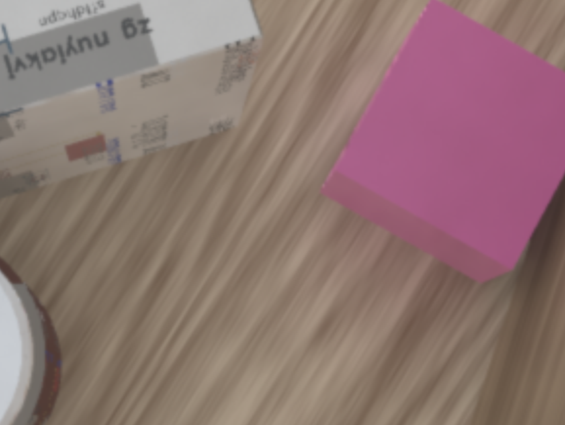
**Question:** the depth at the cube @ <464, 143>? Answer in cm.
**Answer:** about 58.7 cm

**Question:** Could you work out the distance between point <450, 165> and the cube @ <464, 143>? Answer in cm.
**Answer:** about 0.7 cm

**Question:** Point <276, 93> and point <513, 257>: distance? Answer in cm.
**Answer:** about 10.0 cm

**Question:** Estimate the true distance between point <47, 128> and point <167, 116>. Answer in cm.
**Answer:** about 5.3 cm

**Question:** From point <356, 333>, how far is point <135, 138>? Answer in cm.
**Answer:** about 9.6 cm

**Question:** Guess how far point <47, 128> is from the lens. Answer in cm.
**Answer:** about 52.5 cm

